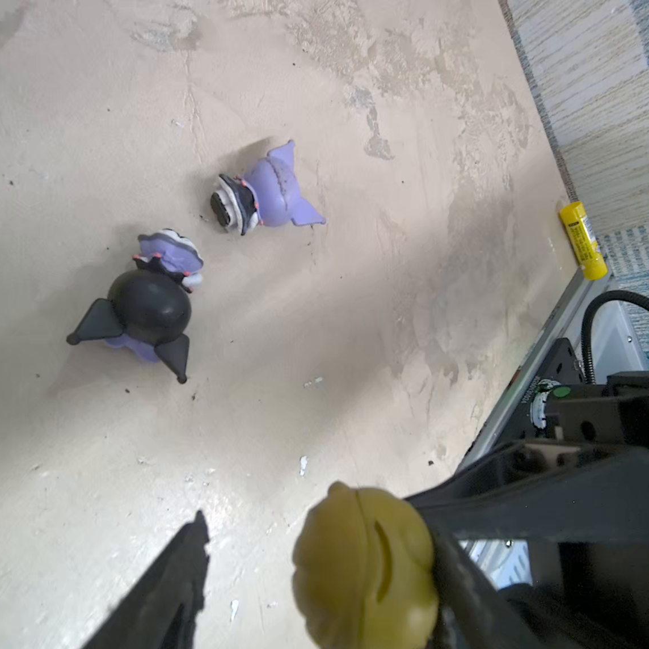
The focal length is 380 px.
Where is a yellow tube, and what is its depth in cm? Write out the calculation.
Position in the image: (574, 216)
Opposite edges: (569, 205), (598, 278)
Span in pixels = sqrt((598 - 569)**2 + (278 - 205)**2) = 79 px
Actual span ~ 9.9 cm
Depth = focal length * actual span / span in pixels = 380 * 9.9 / 79 = 47.6 cm
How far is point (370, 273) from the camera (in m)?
0.295
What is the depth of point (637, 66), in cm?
45.0
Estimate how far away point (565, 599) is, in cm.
13.2
